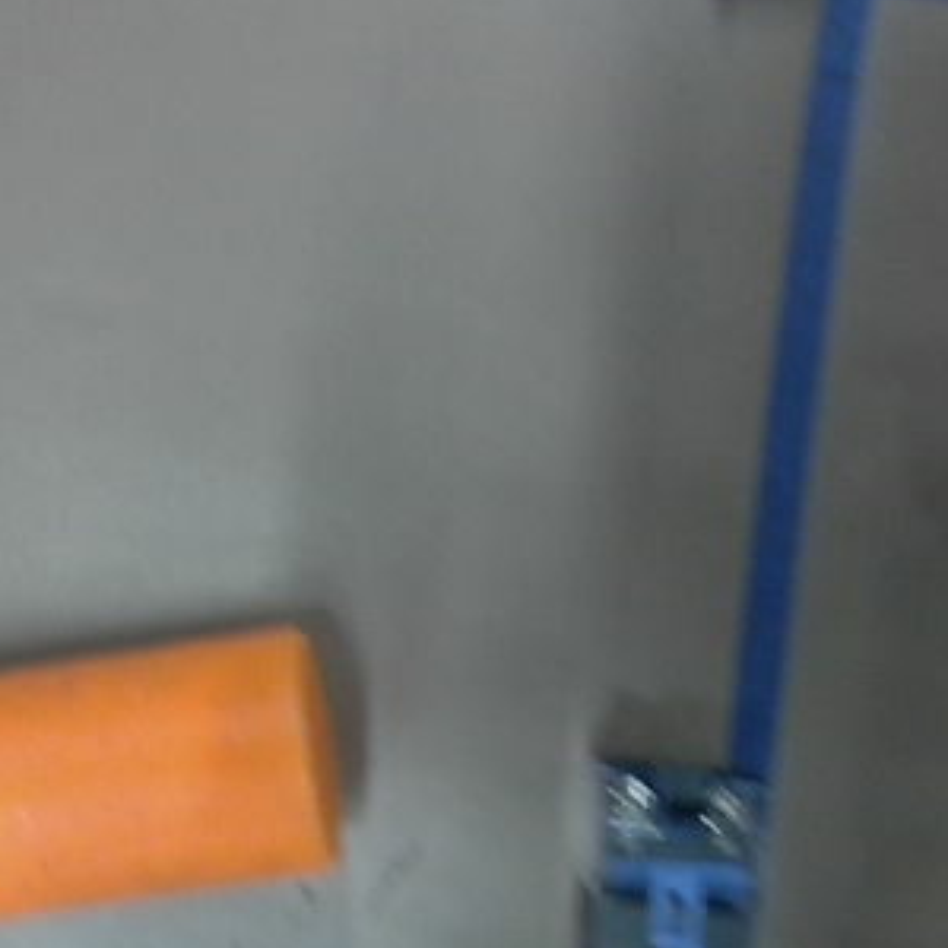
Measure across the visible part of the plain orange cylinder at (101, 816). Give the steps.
True size ≈ 4.4 cm
Edge pixels: (77, 662), (115, 900)
Size in the image = √((115 - 77)² + (900 - 662)²) = 241 px
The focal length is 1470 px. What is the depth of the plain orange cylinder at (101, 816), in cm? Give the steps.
Distance from the camera = focal length · true size / size in the image = 1470 · 4.4 / 241 = 26.8 cm
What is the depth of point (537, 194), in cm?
29.1
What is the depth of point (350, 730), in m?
0.300
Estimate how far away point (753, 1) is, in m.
0.287
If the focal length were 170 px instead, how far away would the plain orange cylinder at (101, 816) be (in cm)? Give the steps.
Distance from the camera = focal length · true size / size in the image = 170 · 4.4 / 241 = 3.1 cm
